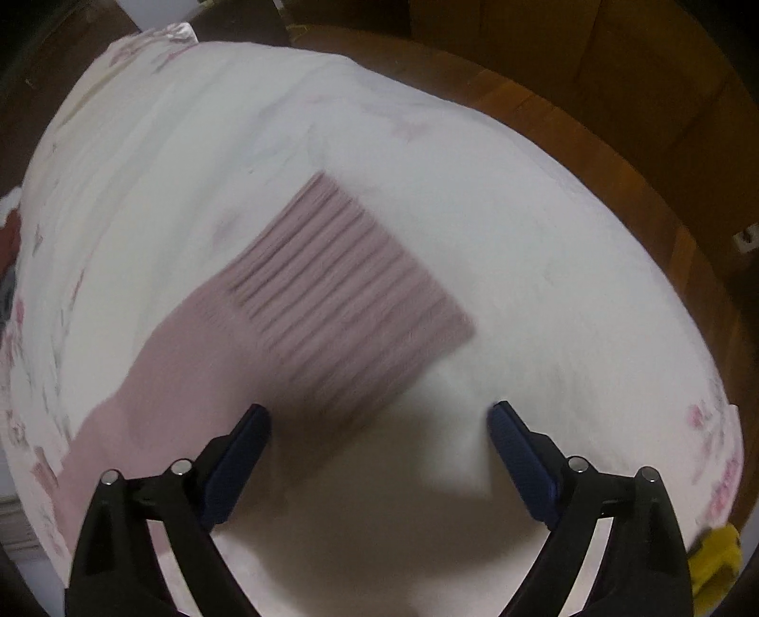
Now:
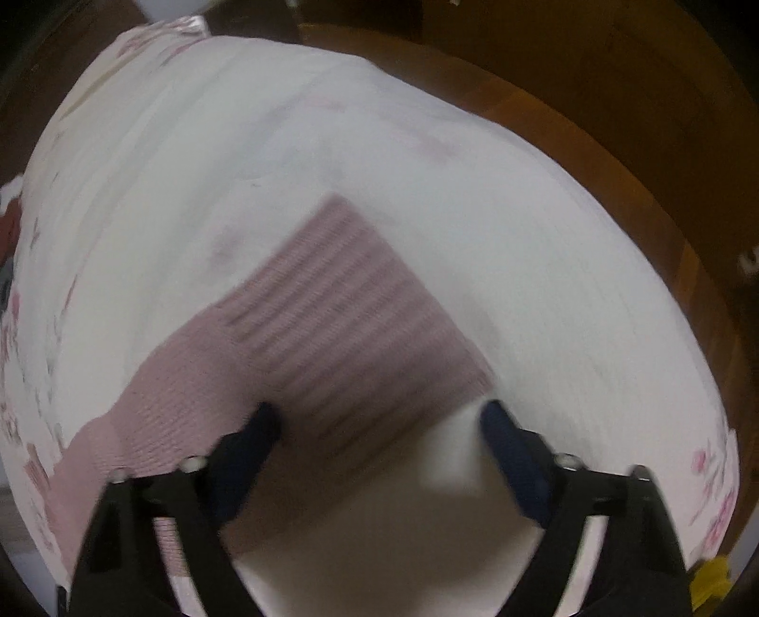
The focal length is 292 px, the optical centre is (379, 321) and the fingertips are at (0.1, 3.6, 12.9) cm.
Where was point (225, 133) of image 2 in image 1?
[223, 129]
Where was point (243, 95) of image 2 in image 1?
[238, 95]
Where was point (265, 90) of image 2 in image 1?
[259, 89]
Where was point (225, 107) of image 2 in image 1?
[222, 107]
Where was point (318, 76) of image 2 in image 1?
[307, 74]
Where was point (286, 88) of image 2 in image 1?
[278, 86]
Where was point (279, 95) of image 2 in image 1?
[272, 93]
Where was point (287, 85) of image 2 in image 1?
[279, 84]
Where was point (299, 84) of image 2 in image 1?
[290, 82]
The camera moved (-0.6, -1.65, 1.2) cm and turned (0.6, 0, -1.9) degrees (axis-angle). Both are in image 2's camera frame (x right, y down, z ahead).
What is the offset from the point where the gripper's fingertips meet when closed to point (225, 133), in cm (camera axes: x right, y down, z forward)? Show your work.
Same point in image 1: (223, 129)
Lens distortion: too large to triangulate
Depth by eye ~ 13.7 cm
Right of the camera ~ -9.8 cm
Down from the camera ~ -11.9 cm
Offset = (right, down, depth) - fingertips = (-9.8, -11.9, 13.7) - (0.1, 3.6, 12.9) = (-9.9, -15.5, 0.8) cm
Is that point where the fingertips would close? no
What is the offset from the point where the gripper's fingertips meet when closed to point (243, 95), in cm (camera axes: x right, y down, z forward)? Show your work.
Same point in image 1: (238, 95)
Lens distortion: too large to triangulate
Depth by eye ~ 14.4 cm
Right of the camera ~ -9.8 cm
Down from the camera ~ -16.2 cm
Offset = (right, down, depth) - fingertips = (-9.8, -16.2, 14.4) - (0.1, 3.6, 12.9) = (-9.9, -19.8, 1.5) cm
Is that point where the fingertips would close? no
